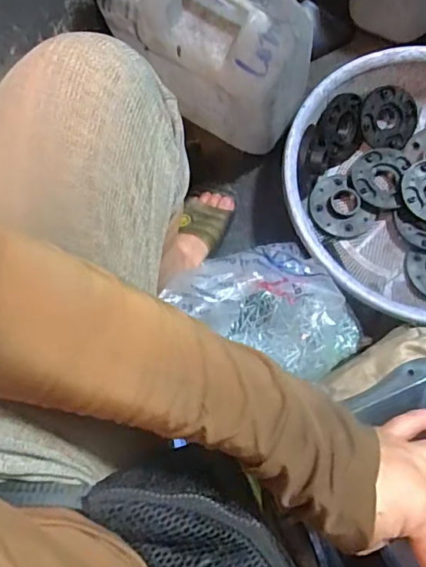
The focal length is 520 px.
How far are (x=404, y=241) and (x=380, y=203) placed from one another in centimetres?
6.5

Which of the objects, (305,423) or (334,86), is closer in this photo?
(305,423)

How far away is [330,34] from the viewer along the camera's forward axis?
82.0cm

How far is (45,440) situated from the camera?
0.344 metres

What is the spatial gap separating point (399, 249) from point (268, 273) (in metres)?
0.283

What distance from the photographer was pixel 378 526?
315 millimetres

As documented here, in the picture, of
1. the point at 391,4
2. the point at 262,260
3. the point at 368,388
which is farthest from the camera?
the point at 391,4

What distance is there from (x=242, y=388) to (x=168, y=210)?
0.520ft

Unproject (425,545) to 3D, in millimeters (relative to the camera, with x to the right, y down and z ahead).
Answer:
(124, 149, 330)

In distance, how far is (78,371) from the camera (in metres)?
0.285

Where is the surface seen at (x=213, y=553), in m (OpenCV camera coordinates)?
(0.001, 0.154, 0.334)

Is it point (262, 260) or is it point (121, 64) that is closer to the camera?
point (121, 64)

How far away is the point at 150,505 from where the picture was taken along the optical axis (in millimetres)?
332

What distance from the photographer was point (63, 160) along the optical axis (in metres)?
0.320

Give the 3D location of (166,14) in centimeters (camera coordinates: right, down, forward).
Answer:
(-4.9, -28.3, 51.6)

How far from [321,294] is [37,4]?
44.6 centimetres

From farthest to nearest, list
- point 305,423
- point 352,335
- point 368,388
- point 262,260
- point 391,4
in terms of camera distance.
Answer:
point 391,4, point 352,335, point 262,260, point 368,388, point 305,423

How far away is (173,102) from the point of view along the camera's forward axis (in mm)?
399

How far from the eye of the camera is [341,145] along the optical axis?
0.770m

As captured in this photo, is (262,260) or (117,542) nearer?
(117,542)

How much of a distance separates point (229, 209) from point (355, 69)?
0.875 ft

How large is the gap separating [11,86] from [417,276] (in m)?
0.605

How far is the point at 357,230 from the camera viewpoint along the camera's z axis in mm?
755
